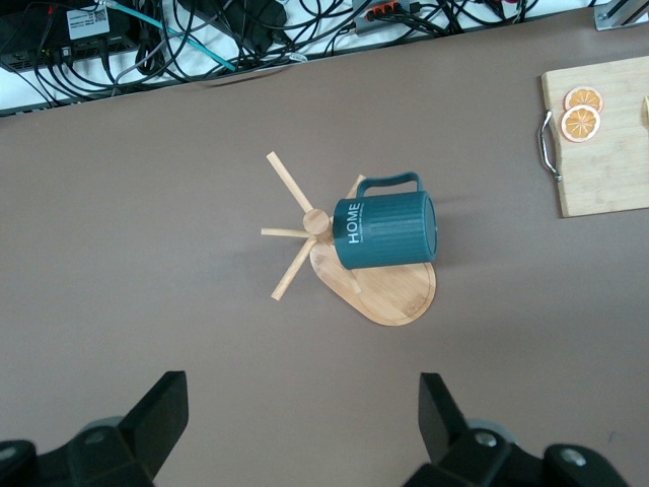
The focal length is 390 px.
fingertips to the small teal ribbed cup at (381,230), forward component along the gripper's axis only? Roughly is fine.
24 centimetres
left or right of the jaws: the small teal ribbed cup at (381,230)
Right
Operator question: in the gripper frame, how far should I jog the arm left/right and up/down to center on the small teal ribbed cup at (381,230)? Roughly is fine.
6 centimetres right, then 6 centimetres up
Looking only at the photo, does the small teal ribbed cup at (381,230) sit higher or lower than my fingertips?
Higher
